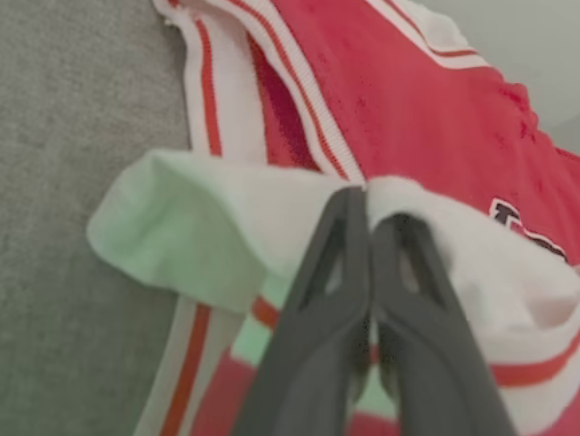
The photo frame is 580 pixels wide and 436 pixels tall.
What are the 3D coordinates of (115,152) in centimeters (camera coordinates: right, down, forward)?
(-3.9, -1.5, 15.4)

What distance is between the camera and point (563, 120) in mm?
759

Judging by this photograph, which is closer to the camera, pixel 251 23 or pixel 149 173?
pixel 149 173

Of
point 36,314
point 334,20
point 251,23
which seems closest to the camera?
point 36,314

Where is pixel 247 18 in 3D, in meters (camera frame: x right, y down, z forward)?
(-0.012, -0.056, 0.183)

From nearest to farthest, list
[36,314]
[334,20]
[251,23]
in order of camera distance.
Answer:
1. [36,314]
2. [251,23]
3. [334,20]

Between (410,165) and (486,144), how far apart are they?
8.0cm

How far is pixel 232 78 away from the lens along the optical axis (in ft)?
0.60

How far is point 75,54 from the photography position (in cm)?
15.8

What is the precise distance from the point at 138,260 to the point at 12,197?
0.03m

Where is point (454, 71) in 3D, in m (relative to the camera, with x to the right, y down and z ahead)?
(0.076, -0.068, 0.292)

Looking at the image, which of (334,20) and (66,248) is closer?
(66,248)

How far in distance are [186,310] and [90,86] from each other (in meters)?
0.06

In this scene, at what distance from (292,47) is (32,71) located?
75 mm

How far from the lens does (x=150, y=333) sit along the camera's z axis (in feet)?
0.46

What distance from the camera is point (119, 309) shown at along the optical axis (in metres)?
0.14

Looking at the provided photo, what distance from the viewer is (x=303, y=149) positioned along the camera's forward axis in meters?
0.19

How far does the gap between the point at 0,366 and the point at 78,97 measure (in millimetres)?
63

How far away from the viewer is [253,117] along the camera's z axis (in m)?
0.18

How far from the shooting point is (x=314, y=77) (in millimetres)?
198

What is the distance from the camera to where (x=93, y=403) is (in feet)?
0.42

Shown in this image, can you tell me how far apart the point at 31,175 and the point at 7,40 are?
0.107ft
